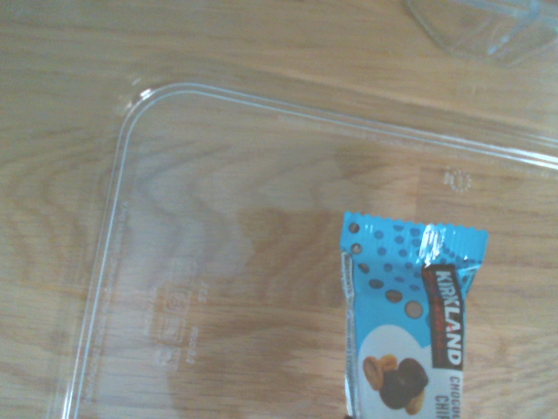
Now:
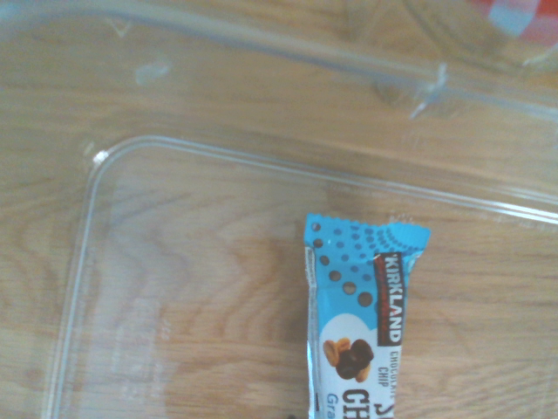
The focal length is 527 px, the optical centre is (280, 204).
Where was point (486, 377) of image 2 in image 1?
[546, 348]
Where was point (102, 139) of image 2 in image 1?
[138, 85]
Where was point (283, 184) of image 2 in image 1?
[330, 137]
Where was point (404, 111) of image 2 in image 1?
[461, 58]
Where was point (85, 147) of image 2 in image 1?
[120, 94]
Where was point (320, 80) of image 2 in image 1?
[370, 24]
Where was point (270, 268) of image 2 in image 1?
[315, 227]
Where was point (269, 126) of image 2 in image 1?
[315, 73]
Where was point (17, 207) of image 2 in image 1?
[45, 157]
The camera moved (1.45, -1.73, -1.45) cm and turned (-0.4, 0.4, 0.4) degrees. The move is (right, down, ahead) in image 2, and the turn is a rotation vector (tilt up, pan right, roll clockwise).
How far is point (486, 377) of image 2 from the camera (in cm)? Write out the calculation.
Match in image 1: (546, 348)
Lens distortion: small
Corrected for the turn = (546, 348) rotated by (0.4, -0.4, -0.4) degrees = (542, 342)
Parallax in x = 542 - 486 = 56 px
Pixels from centre = 542 - 280 = 262 px
Depth = (focal length * move right - pixels from centre * move ahead) / parallax = (527 * 1.45 - 262 * (-1.45)) / 56 = (764.15 - (-379.9)) / 56 = 1144.05 / 56 = 20.4 cm
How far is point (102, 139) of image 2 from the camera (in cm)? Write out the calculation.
Match in image 1: (138, 85)
Lens distortion: small
Corrected for the turn = (138, 85) rotated by (0.4, -0.4, -0.4) degrees = (133, 82)
Parallax in y = 82 - 139 = -57 px
Pixels from centre = 82 - 204 = -122 px
Depth = (focal length * move down - pixels from centre * move ahead) / parallax = (527 * (-1.73) - (-122) * (-1.45)) / (-57) = (-911.71 - 176.9) / (-57) = -1088.61 / (-57) = 19.1 cm
